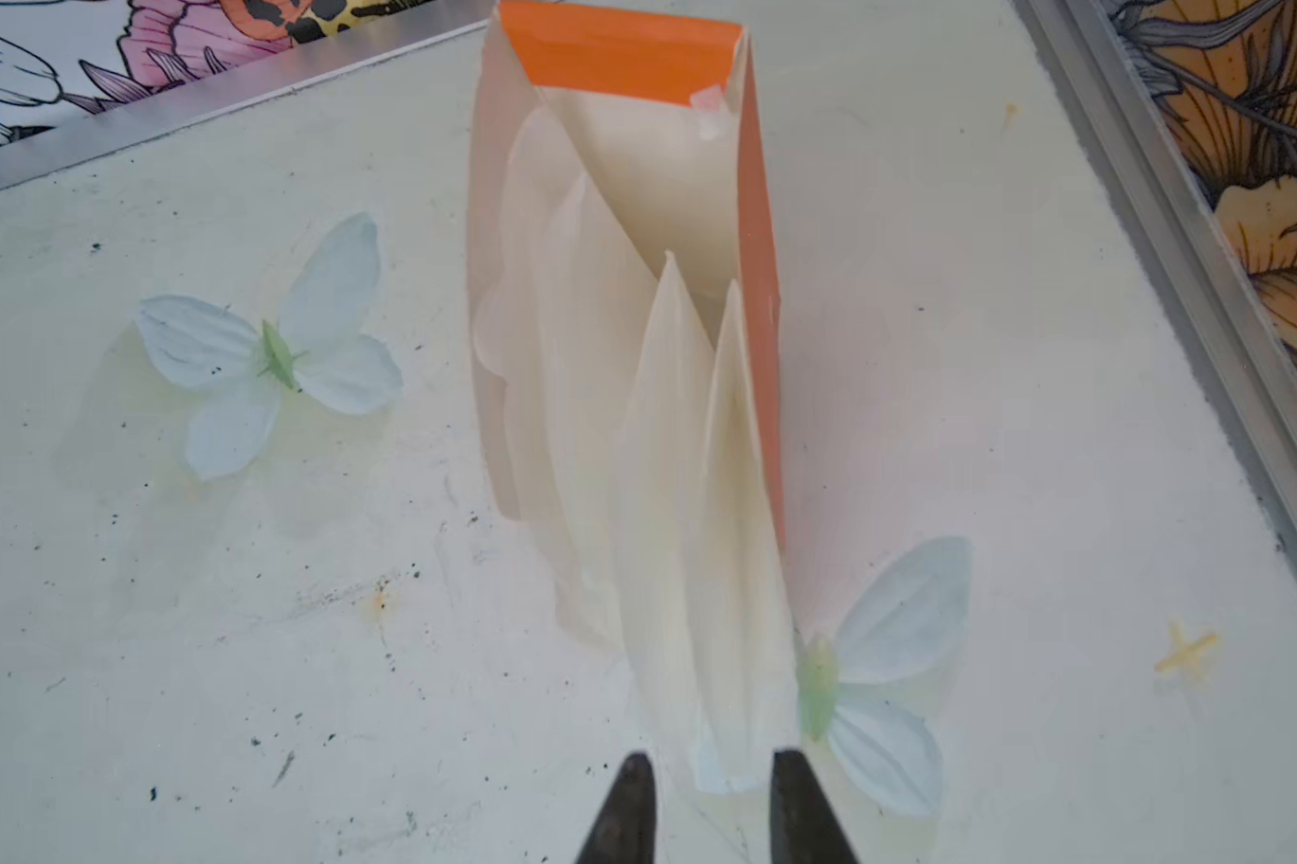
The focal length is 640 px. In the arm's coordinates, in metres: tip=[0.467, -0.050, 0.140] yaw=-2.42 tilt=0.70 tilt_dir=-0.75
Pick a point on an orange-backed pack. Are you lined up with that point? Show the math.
Orange-backed pack: pixel (607, 53)
Where the gripper would land if it went straight down: (736, 671)
Offset right in the picture ~ -0.019 m
Offset up in the picture ~ 0.123 m
Picture right, in the arm's axes = (cos(yaw), sin(yaw)) = (cos(-2.42), sin(-2.42)) = (-0.751, -0.661)
Picture up, in the arm's axes = (-sin(yaw), cos(yaw)) = (0.661, -0.751)
Move = offset right * picture right + offset up * picture up = -0.019 * (-0.751, -0.661) + 0.123 * (0.661, -0.751) = (0.096, -0.080) m
Goal = tip + move = (0.467, -0.050) + (0.096, -0.080) = (0.563, -0.130) m
Length of the move = sqrt(0.096**2 + (-0.080)**2) = 0.125 m
Lined up (within 0.02 m)? 0.125 >= 0.02, so no
